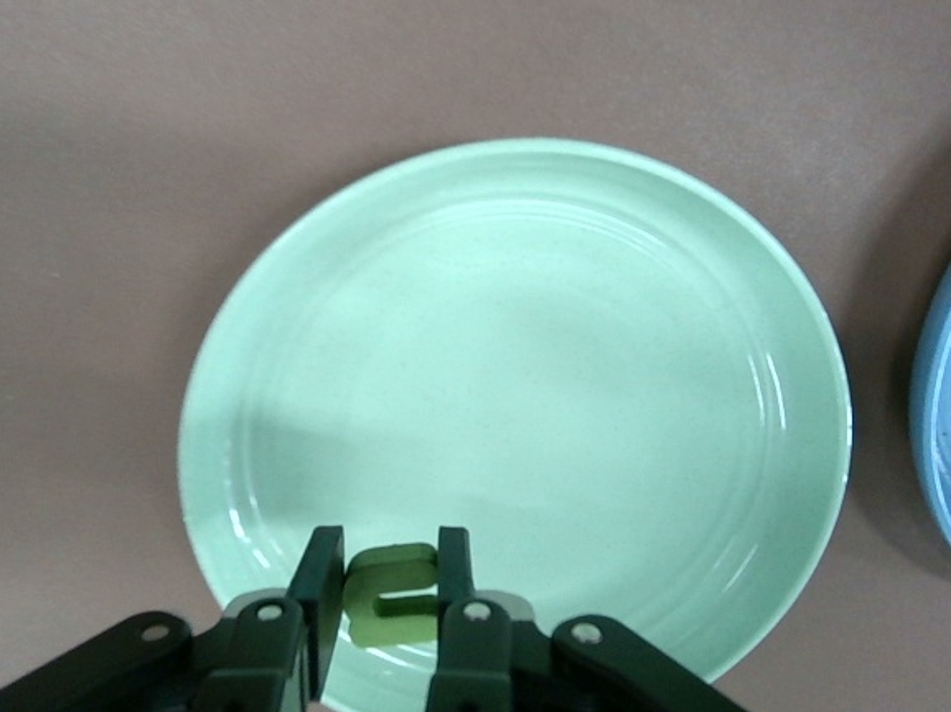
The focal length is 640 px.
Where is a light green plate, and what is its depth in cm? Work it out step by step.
Location: (557, 374)
Endpoints: (204, 343), (851, 442)
Span in the image = sqrt((851 - 204)^2 + (442 - 343)^2) = 655 px
Physical span ≈ 18.8 cm
Depth = focal length * physical span / span in the image = 640 * 18.8 / 655 = 18.4 cm
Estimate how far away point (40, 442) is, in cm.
21.0
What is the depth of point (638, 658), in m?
0.103
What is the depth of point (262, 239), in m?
0.194
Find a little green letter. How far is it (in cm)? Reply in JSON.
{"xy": [389, 594], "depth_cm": 14.8}
